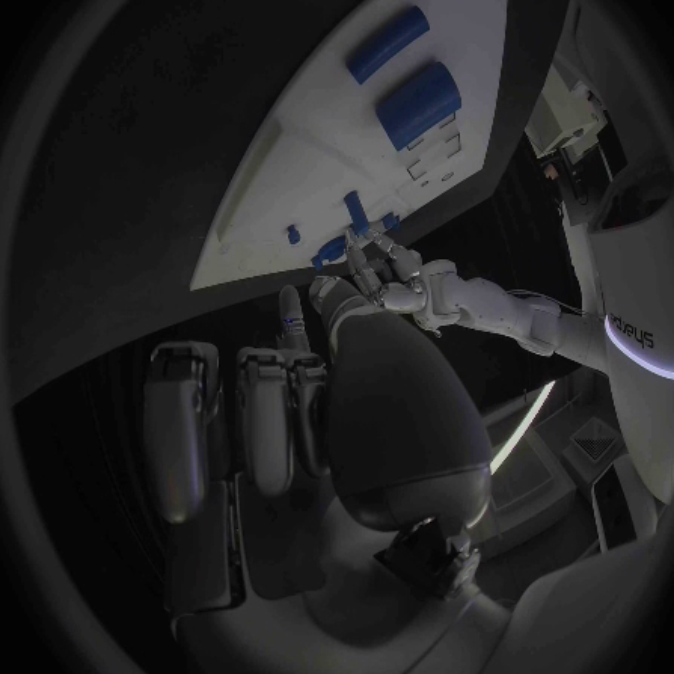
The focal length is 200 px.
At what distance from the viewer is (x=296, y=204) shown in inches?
6.80

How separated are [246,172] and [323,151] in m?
0.058

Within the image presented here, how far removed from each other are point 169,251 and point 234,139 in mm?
113

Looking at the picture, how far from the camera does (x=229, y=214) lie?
0.141 metres

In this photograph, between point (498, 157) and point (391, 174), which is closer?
point (391, 174)

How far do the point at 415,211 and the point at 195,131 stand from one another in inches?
17.15

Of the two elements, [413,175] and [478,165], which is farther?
[478,165]

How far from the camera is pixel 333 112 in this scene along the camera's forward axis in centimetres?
10.7

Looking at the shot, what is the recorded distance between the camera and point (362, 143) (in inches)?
5.88

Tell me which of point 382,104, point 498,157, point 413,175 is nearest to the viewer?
point 382,104

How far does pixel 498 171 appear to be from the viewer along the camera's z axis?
34.2 cm

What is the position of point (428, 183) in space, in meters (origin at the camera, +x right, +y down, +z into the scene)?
(0.148, -0.197, 0.269)

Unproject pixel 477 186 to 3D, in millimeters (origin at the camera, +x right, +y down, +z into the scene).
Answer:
(368, -315, 398)

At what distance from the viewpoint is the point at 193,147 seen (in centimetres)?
8.5

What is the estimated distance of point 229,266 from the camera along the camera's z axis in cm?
23.5

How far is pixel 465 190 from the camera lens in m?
0.400

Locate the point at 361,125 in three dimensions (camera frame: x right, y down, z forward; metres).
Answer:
(0.019, -0.135, 0.128)

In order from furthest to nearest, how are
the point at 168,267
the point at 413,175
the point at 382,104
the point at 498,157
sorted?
the point at 498,157 > the point at 413,175 > the point at 168,267 > the point at 382,104

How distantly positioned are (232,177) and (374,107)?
4.61 inches

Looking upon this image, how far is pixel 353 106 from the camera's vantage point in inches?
4.22

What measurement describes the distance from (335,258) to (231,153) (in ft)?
0.911

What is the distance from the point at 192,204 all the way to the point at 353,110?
13.7cm

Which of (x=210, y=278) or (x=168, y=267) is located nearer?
(x=168, y=267)
